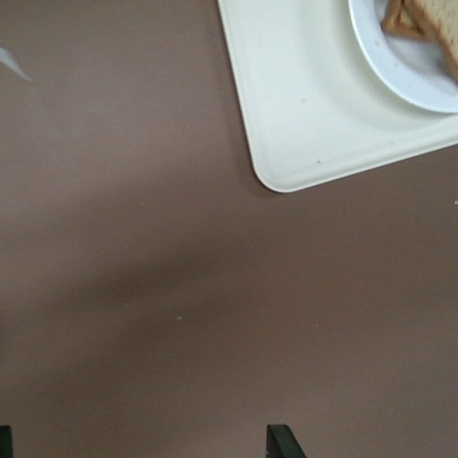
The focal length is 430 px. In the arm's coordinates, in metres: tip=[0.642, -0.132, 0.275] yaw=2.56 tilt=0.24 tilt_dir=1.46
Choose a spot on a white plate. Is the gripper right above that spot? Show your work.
White plate: at (410, 67)
Going straight down, the gripper lands at: (127, 253)
Error right in the image ~ 0.274 m
Error up in the image ~ 0.169 m
Image right, in the arm's axes = (cos(yaw), sin(yaw)) = (cos(2.56), sin(2.56)) = (-0.836, 0.549)
Image up, in the arm's axes = (-sin(yaw), cos(yaw)) = (-0.549, -0.836)
Move = error right * image right + error up * image up = 0.274 * (-0.836, 0.549) + 0.169 * (-0.549, -0.836) = (-0.322, 0.009) m
New position = tip + move = (0.642, -0.132) + (-0.322, 0.009) = (0.320, -0.123) m
Length of the move = sqrt((-0.322)**2 + 0.009**2) = 0.322 m
Lined up (within 0.02 m)? 0.322 >= 0.02, so no
